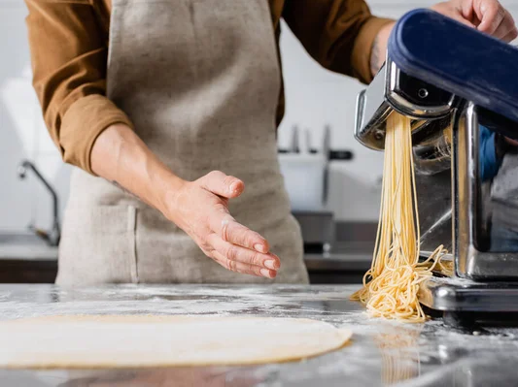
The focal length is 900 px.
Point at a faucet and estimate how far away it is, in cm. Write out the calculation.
Position in the image: (55, 223)
Edges: (29, 161), (55, 245)
Span in the image = sqrt((55 - 29)**2 + (245 - 161)**2) = 88 px
True span ~ 22.8 cm
Depth = focal length * true span / span in the image = 900 * 22.8 / 88 = 233.2 cm
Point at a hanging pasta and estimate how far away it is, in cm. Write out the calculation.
Position in the image: (397, 237)
Edges: (396, 318), (399, 114)
Span in the image = sqrt((399 - 396)**2 + (318 - 114)**2) = 204 px
True span ~ 23.2 cm
Depth = focal length * true span / span in the image = 900 * 23.2 / 204 = 102.4 cm
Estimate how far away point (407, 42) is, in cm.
84.5
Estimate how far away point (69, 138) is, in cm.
125.6
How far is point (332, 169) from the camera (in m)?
2.455
